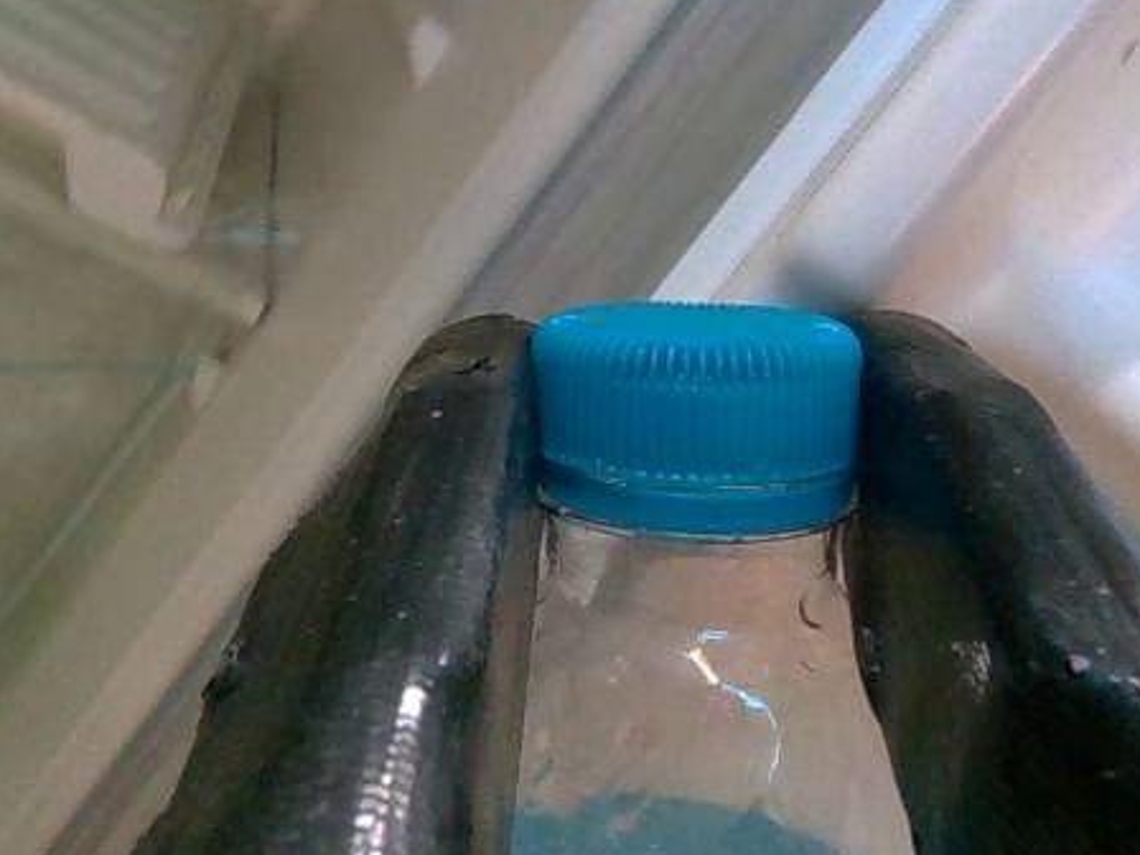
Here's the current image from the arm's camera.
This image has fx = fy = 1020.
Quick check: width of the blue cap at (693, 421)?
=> My estimate is 27 mm.
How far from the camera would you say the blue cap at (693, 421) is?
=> It's roughly 82 mm from the lens.
